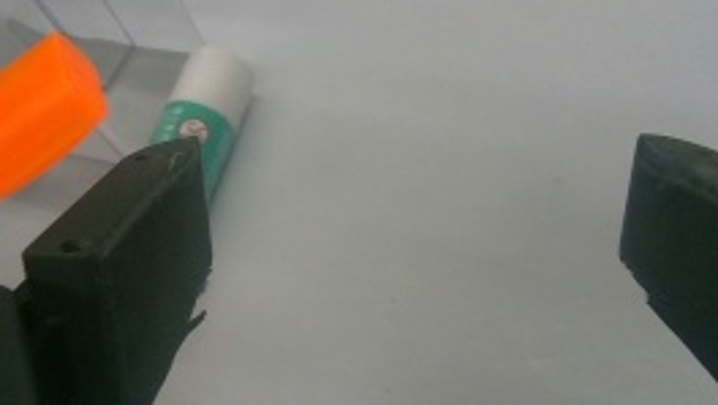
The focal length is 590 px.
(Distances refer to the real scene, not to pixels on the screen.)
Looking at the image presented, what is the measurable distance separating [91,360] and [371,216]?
0.422 ft

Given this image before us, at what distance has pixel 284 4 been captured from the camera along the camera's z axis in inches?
10.03

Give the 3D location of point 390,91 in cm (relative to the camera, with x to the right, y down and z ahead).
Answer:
(1.2, -4.2, 21.8)

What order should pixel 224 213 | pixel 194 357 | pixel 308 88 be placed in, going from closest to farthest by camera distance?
pixel 194 357 < pixel 224 213 < pixel 308 88

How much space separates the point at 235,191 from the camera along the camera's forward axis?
20.7 centimetres

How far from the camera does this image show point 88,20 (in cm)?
17.8

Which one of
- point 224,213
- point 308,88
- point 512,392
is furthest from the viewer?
point 308,88

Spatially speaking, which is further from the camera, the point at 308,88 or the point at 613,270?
the point at 308,88

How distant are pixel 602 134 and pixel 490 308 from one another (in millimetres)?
72

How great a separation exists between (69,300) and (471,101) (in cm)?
16.6

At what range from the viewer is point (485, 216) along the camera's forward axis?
0.185 meters

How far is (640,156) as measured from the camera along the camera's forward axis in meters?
0.093

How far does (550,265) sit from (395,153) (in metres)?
0.064

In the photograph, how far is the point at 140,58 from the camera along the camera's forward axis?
0.252 m

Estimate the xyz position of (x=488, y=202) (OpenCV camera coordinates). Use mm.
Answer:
(41, 0, 187)

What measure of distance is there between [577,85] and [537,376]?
10.3 cm

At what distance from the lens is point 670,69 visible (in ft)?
0.659

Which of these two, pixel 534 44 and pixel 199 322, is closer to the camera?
pixel 199 322

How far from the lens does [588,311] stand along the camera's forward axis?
164mm

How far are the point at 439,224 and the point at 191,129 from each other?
0.281 feet

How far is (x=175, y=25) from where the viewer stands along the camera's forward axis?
0.217 meters

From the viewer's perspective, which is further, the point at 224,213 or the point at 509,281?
the point at 224,213

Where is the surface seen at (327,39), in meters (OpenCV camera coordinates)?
(-0.013, -0.067, 0.239)
